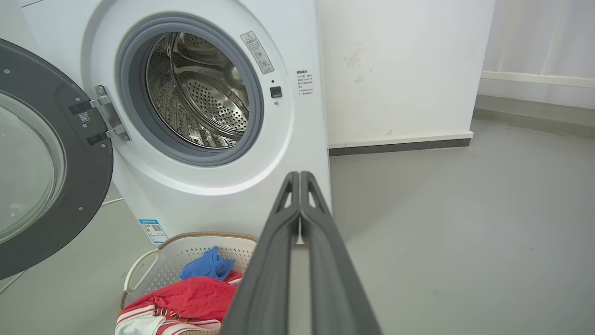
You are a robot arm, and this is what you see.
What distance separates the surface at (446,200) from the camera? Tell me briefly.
Around 0.806 m.

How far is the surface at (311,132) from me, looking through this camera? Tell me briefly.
About 0.498 m from the camera.

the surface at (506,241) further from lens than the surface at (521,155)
No

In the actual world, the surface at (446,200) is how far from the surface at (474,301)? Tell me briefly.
Roughly 0.365 m.

